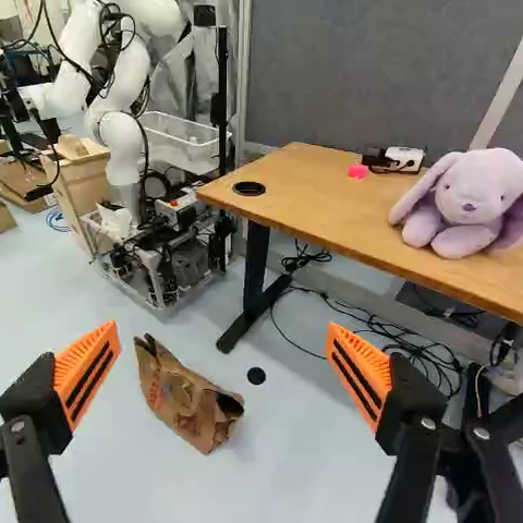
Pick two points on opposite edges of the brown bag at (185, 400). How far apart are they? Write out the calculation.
Real span: about 35.0 cm
Opposite edges: (137, 368), (231, 432)
Span in the image = sqrt((231 - 137)^2 + (432 - 368)^2) = 114 px
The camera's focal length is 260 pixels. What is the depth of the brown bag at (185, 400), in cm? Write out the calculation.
Depth = focal length * real span / span in the image = 260 * 35.0 / 114 = 79.8 cm
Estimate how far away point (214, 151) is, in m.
0.999
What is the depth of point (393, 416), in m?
0.112
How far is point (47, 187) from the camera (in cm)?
194.7
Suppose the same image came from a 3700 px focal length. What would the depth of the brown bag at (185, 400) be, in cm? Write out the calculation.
Depth = focal length * real span / span in the image = 3700 * 35.0 / 114 = 1136.0 cm
